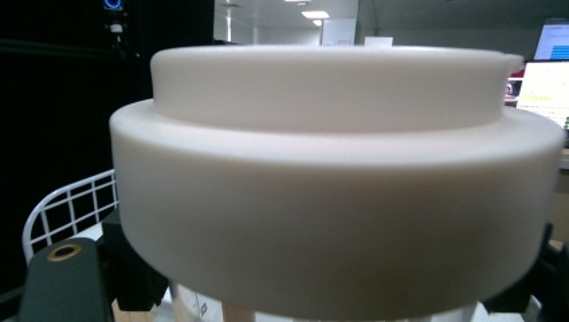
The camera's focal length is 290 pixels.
Out of the spot at 165,46 and the spot at 518,97, which is closer in? The spot at 165,46
Check whether the spot at 517,85 lies at a greater depth than the spot at 136,51. Yes or no? Yes
How far does the spot at 116,27 lie from the point of view of this shot? 1.19 meters
From where this photo was taken, how far away is the spot at 140,85? 1.27 meters
I want to know how far the spot at 140,83 is from the camera. 1.27 meters
